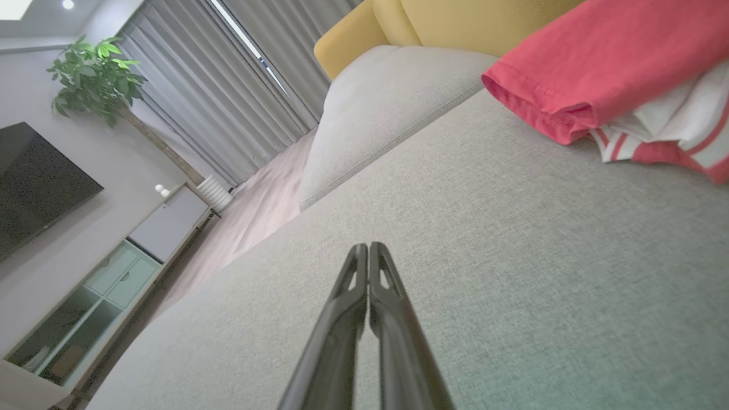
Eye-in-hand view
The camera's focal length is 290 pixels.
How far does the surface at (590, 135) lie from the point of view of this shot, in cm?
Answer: approximately 21 cm
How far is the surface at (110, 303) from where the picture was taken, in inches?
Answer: approximately 68 in
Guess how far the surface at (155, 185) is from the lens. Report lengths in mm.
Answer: approximately 2951 mm
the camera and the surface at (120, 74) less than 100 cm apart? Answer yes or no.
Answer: no
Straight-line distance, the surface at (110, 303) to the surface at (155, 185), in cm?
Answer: approximately 156 cm
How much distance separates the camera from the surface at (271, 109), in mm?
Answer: approximately 3603 mm
